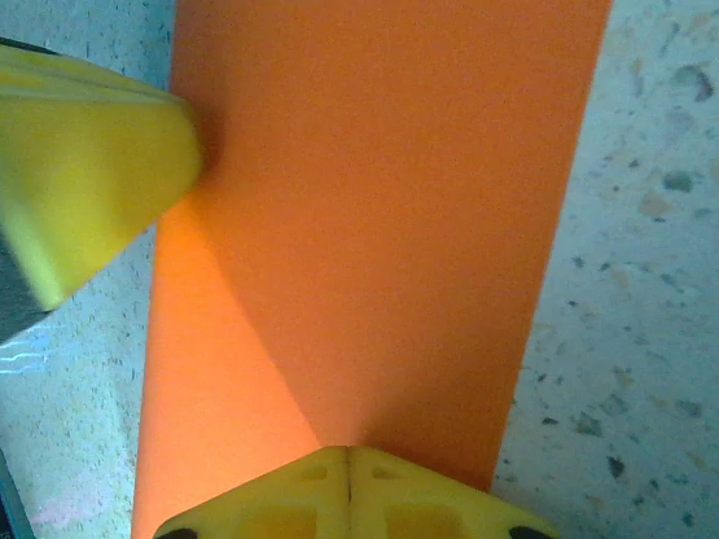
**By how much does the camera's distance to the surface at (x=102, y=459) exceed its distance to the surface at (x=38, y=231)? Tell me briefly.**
The surface at (x=102, y=459) is 13 centimetres farther back.

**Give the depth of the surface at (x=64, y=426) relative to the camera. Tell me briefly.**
Approximately 25 centimetres.

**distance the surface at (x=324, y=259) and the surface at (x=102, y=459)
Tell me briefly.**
Estimated: 17 centimetres.

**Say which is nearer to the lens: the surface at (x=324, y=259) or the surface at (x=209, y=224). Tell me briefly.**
The surface at (x=324, y=259), I think.

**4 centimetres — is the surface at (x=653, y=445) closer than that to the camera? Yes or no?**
no

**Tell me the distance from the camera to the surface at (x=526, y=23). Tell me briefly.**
Depth: 7 centimetres.

